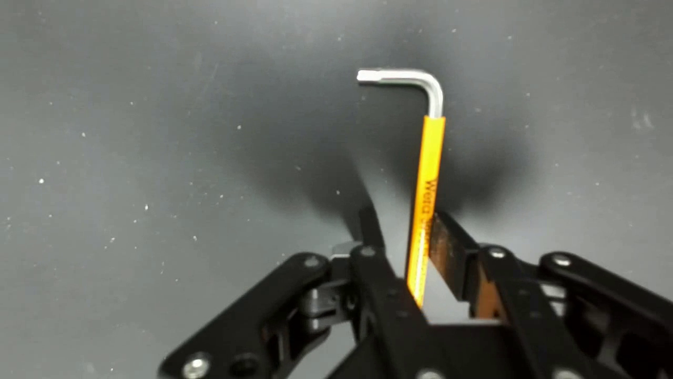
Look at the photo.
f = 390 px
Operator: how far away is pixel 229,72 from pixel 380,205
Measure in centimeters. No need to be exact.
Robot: around 9 cm
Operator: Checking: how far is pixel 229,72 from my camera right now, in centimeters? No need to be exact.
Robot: around 16 cm
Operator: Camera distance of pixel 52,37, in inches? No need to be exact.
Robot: around 6 in
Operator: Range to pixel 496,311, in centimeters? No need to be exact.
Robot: around 10 cm
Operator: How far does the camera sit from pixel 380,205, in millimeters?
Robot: around 174 mm
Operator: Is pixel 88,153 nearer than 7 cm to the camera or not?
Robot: no
